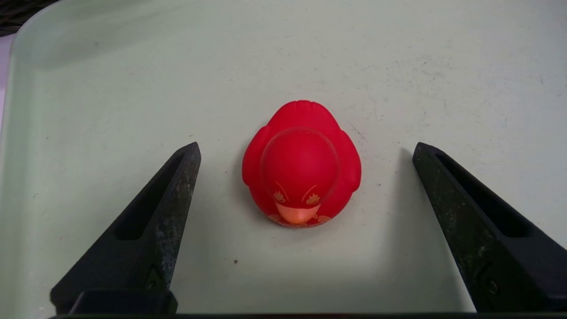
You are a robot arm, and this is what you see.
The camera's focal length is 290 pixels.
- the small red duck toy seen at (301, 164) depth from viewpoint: 8.5 centimeters
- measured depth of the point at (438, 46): 15.8 centimeters
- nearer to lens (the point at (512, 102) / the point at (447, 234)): The point at (447, 234)
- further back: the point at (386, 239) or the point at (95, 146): The point at (95, 146)
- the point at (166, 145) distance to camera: 14.0 centimeters
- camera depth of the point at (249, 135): 14.0 centimeters
